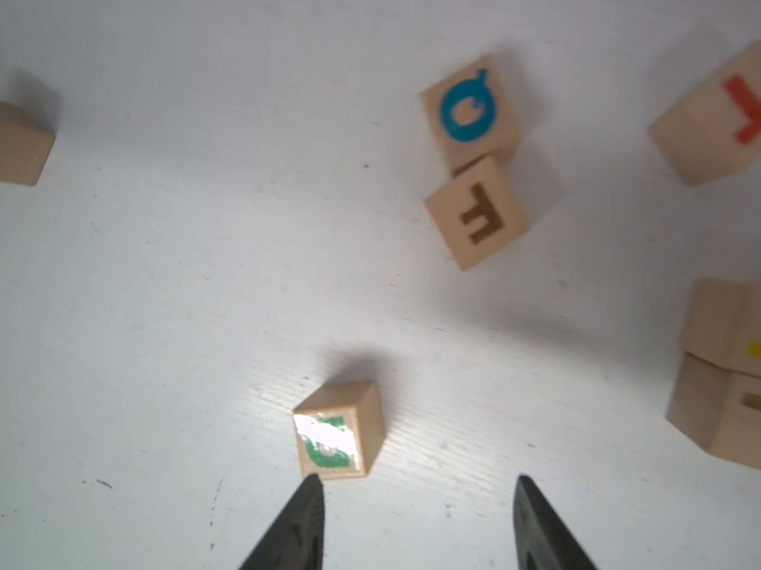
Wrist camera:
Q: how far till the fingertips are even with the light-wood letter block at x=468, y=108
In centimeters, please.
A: Approx. 9 centimeters
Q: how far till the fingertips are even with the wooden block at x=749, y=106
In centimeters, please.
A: Approx. 7 centimeters
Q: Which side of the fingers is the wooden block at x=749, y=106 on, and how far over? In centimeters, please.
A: Right 11 centimeters
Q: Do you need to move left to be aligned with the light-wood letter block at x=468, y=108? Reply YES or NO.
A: NO
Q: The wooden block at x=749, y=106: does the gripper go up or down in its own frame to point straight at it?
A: Up
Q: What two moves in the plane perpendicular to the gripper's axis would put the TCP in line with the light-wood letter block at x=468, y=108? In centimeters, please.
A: Right 2 centimeters and up 8 centimeters
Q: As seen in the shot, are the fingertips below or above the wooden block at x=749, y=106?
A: Below
